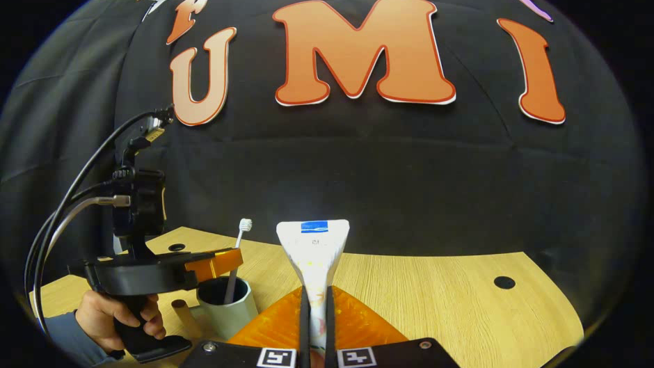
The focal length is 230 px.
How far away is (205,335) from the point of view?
0.207m

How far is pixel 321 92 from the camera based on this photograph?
407 millimetres

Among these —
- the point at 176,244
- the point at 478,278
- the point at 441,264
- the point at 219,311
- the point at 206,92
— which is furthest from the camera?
the point at 176,244

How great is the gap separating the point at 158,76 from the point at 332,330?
2.935 ft

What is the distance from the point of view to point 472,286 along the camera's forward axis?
32.1cm

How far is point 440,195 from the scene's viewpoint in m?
0.409

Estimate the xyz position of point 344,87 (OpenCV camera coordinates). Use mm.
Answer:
(35, -210, 389)

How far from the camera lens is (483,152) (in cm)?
34.7

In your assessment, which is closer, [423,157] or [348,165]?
[423,157]

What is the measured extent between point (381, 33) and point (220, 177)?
0.554 m

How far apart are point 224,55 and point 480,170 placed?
2.182 feet

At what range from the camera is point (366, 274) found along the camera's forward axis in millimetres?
420

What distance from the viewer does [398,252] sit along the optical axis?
0.485 metres

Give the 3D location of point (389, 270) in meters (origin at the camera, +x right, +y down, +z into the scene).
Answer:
(0.135, 0.207, 0.430)

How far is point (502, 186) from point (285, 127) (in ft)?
1.589

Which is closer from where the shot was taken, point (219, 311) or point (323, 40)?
point (219, 311)

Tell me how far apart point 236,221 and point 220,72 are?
474mm

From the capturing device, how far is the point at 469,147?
0.355 m

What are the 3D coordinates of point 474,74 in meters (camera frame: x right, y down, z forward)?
(0.279, -0.234, 0.298)

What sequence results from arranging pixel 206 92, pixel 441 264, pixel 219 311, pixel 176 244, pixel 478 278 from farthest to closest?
pixel 176 244 → pixel 206 92 → pixel 441 264 → pixel 478 278 → pixel 219 311

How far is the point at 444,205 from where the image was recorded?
413mm

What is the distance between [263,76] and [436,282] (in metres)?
0.612
